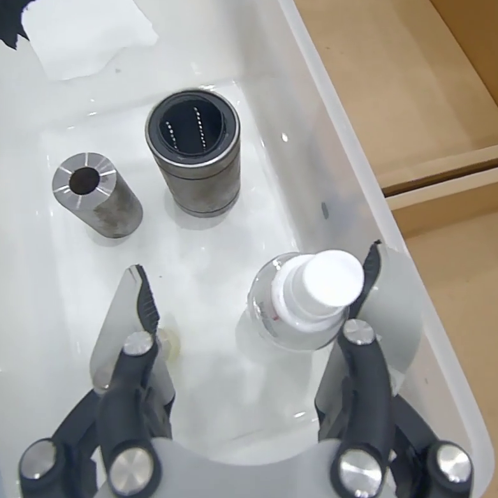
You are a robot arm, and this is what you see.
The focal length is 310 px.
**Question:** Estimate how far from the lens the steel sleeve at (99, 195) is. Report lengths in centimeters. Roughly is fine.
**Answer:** Approximately 17 centimeters.

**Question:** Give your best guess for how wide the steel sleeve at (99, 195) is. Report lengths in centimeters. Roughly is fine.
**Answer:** Approximately 4 centimeters.

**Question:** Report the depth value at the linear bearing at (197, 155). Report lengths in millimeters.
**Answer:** I'd say 163 millimeters.

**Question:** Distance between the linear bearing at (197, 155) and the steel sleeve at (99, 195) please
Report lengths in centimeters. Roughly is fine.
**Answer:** ~6 centimeters

